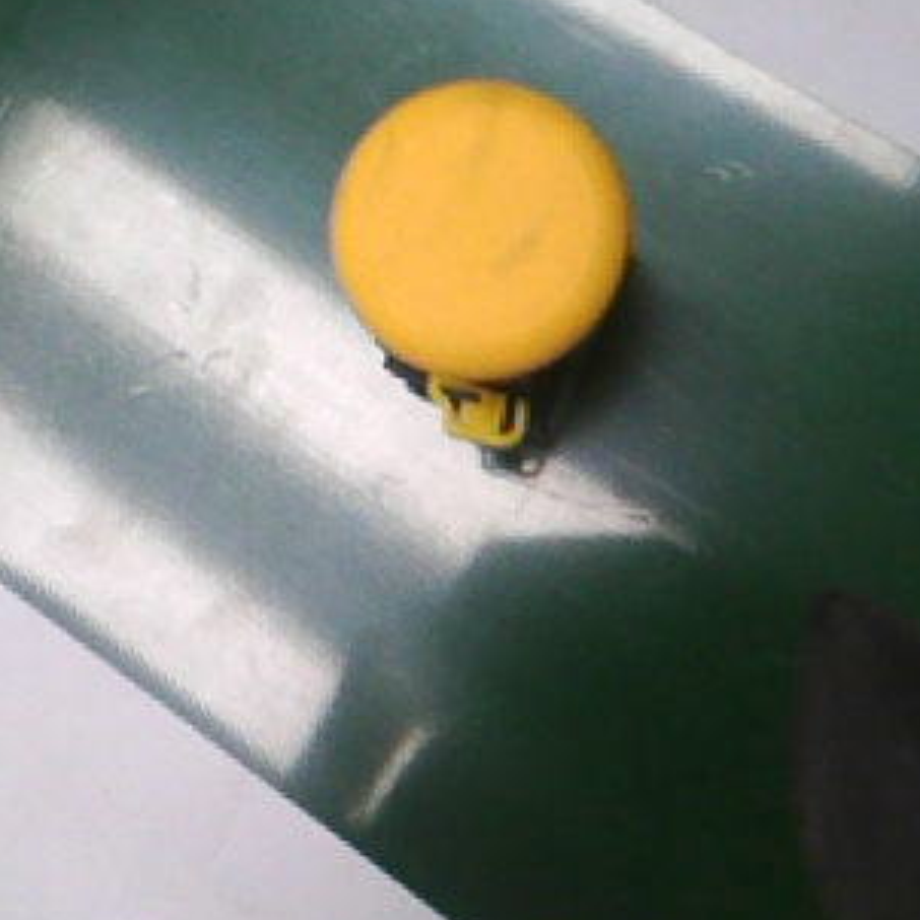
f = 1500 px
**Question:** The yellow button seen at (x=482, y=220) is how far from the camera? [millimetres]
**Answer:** 194 millimetres.

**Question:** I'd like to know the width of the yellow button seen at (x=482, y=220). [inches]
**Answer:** 1.5 inches.

